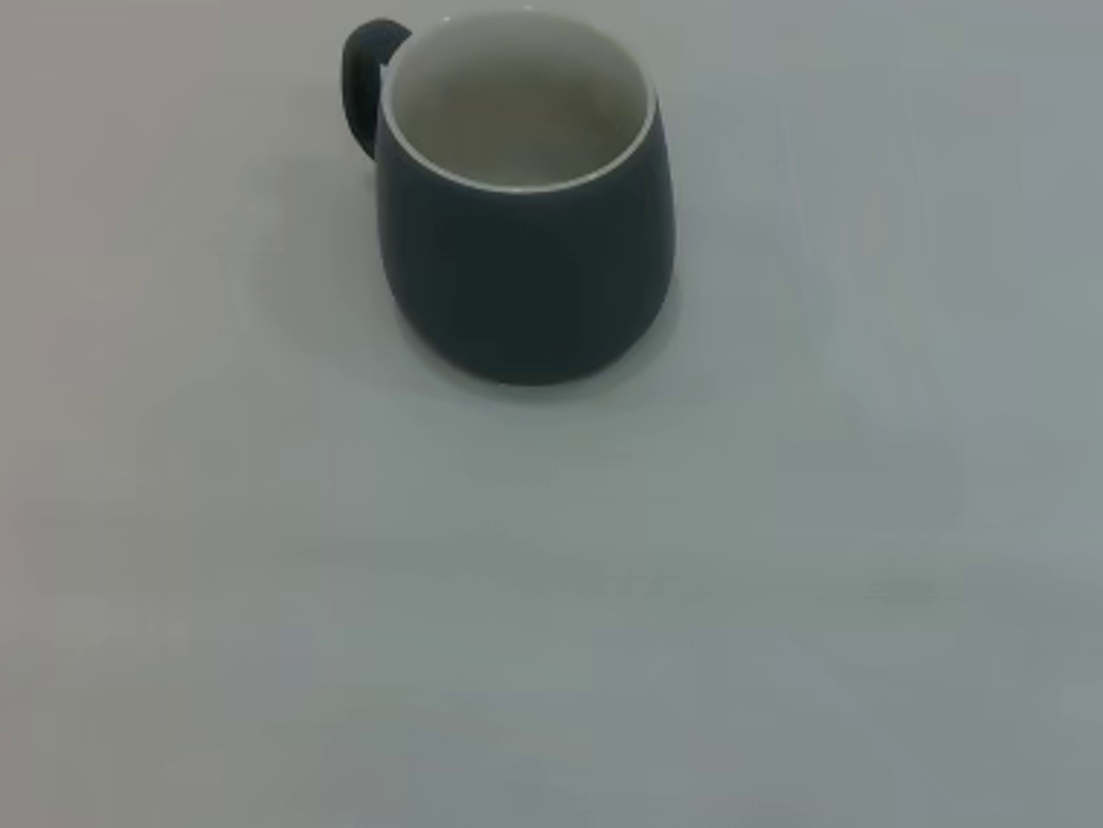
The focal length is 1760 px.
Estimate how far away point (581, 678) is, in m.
0.523
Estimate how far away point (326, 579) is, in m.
0.533
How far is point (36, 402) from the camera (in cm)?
55.6
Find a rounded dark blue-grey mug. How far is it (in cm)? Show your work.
Pixel: (526, 207)
Endpoints: (487, 16), (548, 385)
Size in the image = √((548 − 487)² + (385 − 16)²) = 374 px
Physical size ≈ 11.6 cm
Depth = focal length × physical size / size in the image = 1760 × 11.6 / 374 = 54.6 cm
